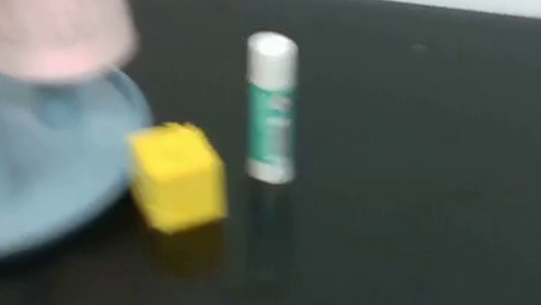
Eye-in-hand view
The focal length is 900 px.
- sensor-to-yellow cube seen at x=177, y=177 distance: 37.2 centimetres.
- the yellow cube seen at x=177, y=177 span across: 3.9 centimetres.
